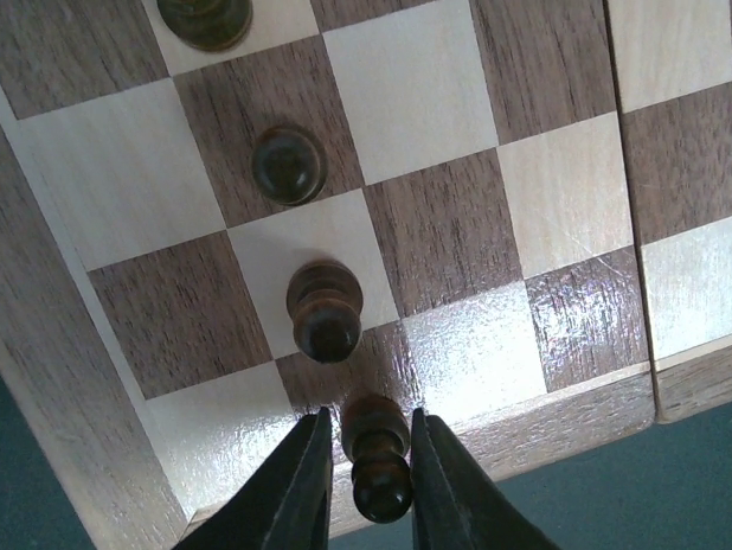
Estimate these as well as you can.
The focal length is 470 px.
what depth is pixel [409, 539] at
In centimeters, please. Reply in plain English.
The z-distance from the camera to pixel [409, 539] is 14.8 centimeters.
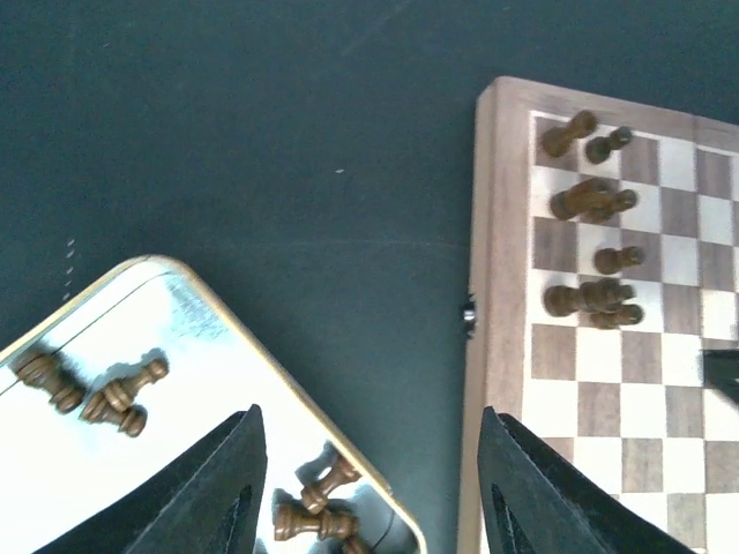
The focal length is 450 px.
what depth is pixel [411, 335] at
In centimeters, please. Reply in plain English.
The z-distance from the camera to pixel [411, 335] is 26.0 centimeters.
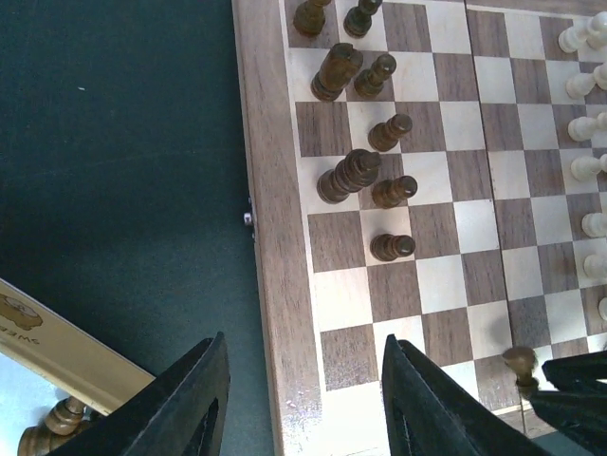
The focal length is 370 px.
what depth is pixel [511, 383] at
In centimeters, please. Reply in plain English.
The z-distance from the camera to pixel [511, 383] is 21.7 centimeters.
